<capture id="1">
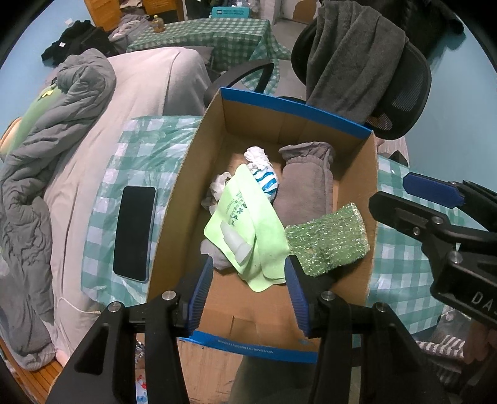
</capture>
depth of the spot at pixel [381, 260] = 28.2 centimetres
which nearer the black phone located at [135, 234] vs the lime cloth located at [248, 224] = The lime cloth
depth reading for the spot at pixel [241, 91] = 21.7 centimetres
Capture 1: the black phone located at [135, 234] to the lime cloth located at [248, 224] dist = 19.6 centimetres
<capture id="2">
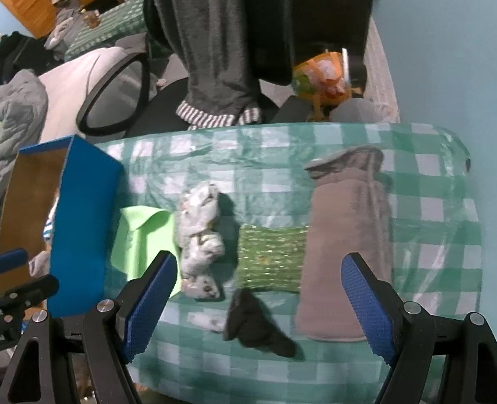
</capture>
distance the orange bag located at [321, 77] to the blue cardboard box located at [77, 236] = 80.8 centimetres
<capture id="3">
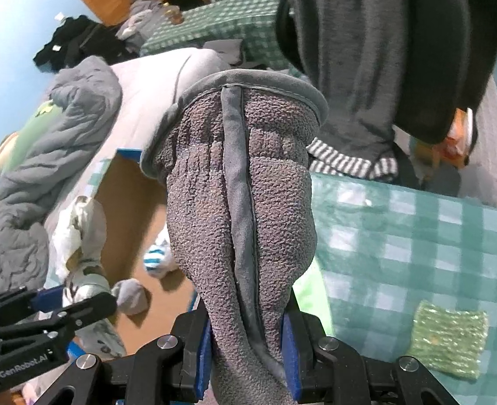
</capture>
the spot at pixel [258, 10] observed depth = 125.8 centimetres
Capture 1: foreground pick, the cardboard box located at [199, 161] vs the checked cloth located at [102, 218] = The cardboard box
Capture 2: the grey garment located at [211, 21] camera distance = 43.5 centimetres
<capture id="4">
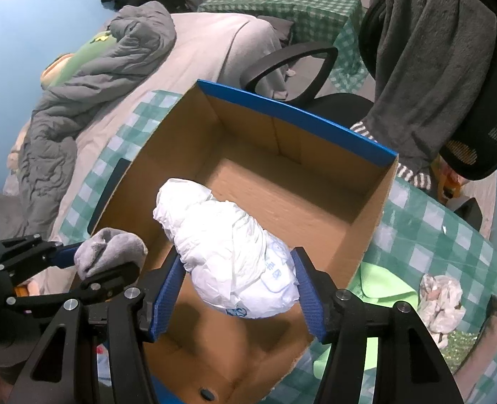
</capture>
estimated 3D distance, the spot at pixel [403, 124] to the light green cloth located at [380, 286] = 42.9 centimetres
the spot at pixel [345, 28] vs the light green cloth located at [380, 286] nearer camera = The light green cloth located at [380, 286]
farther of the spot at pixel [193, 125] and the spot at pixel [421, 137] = The spot at pixel [421, 137]
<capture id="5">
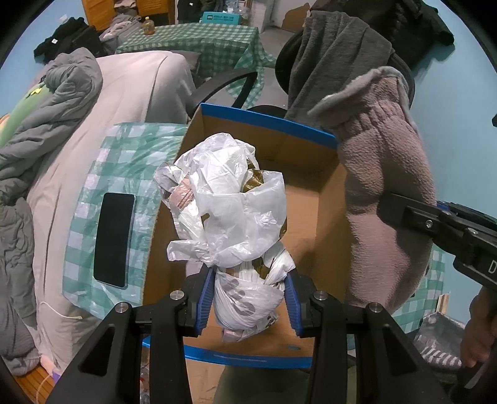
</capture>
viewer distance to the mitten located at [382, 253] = 9.6 centimetres
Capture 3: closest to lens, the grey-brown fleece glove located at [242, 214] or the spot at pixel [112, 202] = The grey-brown fleece glove located at [242, 214]
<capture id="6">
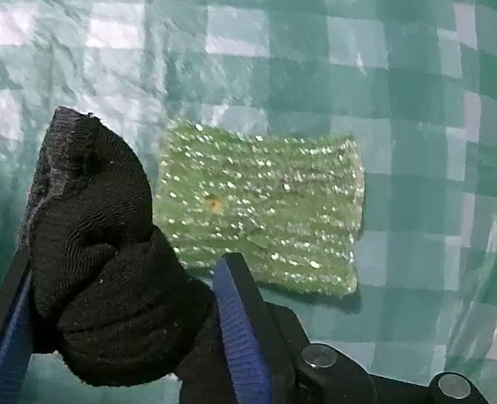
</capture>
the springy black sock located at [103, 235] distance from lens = 9.9 centimetres
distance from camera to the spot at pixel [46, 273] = 9.4 centimetres
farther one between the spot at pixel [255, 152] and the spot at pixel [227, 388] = The spot at pixel [255, 152]
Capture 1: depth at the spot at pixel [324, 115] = 21.7 centimetres
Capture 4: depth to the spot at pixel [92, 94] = 71.0 centimetres
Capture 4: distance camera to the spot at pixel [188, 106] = 23.0 centimetres
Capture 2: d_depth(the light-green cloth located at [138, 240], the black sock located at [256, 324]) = 7.8 centimetres
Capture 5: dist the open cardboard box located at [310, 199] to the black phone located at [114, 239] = 34.7 centimetres
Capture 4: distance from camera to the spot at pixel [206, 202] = 10.7 centimetres
